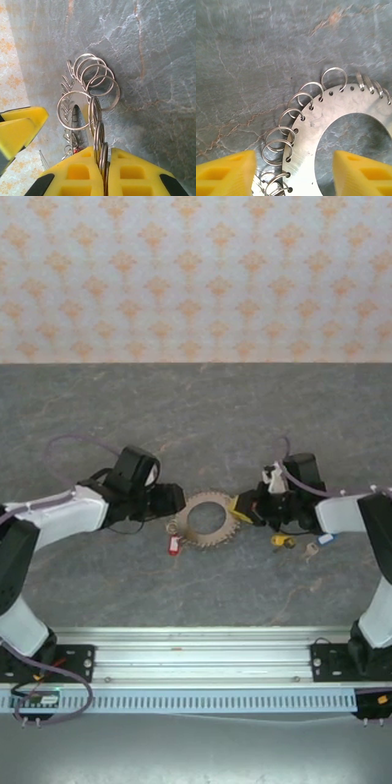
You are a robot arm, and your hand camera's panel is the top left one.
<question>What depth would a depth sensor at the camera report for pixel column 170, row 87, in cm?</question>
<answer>Roughly 7.3cm.</answer>
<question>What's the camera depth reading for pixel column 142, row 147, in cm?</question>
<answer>Roughly 10.0cm.</answer>
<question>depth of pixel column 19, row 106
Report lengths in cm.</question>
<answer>Roughly 68.9cm.</answer>
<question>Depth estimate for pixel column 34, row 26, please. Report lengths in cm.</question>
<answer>Roughly 27.3cm.</answer>
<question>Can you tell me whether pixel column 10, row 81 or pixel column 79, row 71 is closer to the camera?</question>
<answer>Pixel column 79, row 71.</answer>
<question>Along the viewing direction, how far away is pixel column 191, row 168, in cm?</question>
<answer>Roughly 7.2cm.</answer>
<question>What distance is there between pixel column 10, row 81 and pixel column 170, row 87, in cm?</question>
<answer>Roughly 71.1cm.</answer>
